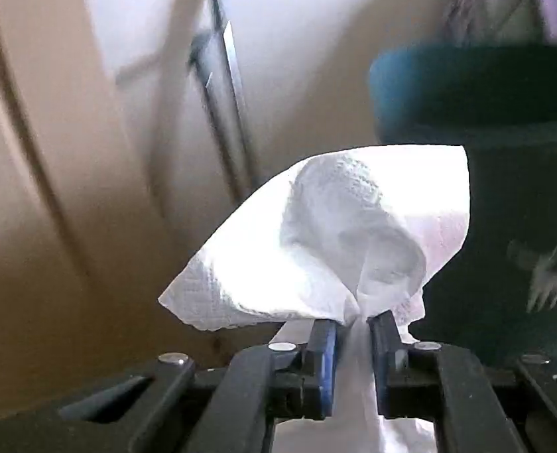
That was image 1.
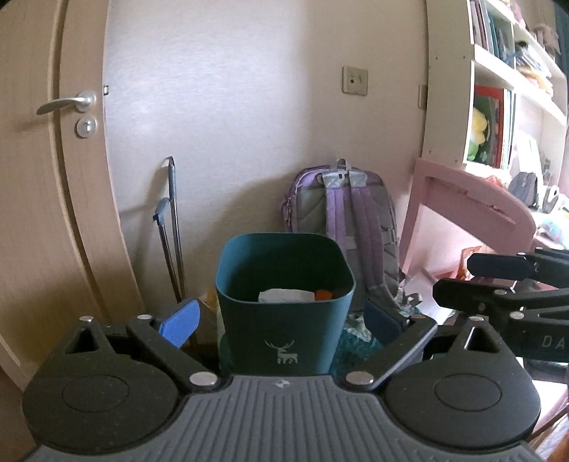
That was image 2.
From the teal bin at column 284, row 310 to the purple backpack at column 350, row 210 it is 16.7 inches.
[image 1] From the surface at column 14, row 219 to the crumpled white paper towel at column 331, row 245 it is 23.2 inches.
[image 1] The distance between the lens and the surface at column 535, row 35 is 20.9 inches.
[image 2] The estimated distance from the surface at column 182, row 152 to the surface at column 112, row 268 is 14.6 inches.
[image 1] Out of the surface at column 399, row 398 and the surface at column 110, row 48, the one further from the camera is the surface at column 110, row 48.
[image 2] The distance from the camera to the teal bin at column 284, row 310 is 13.9 inches.
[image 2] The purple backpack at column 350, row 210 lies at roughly 27.5 inches from the camera.
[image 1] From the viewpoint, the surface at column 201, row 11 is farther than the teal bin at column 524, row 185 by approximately 13.6 inches.
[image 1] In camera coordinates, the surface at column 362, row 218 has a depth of 5.6 inches.
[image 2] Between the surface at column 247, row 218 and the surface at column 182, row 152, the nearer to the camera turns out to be the surface at column 182, row 152.
